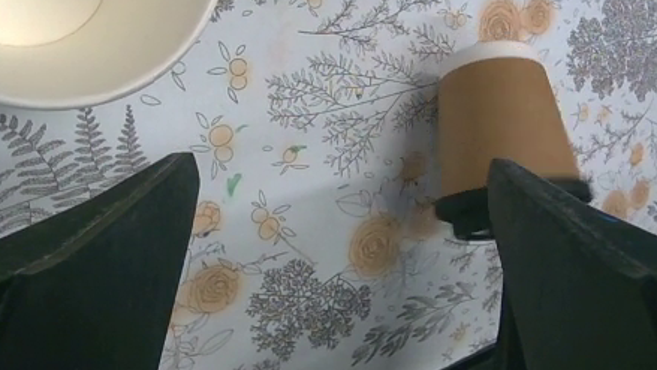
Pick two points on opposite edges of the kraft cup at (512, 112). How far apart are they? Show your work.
True size ≈ 6.6 cm
Edge pixels: (439, 123), (557, 107)
Size in pixels = √((557 - 439)² + (123 - 107)²) = 119 px
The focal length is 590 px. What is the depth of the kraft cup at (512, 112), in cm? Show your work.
Distance from the camera = focal length × true size / size in pixels = 590 × 6.6 / 119 = 32.7 cm
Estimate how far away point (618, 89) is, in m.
0.498
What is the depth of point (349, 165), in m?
0.352
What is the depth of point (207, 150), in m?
0.303
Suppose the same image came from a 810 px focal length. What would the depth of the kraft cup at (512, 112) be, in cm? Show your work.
Distance from the camera = focal length × true size / size in pixels = 810 × 6.6 / 119 = 44.9 cm
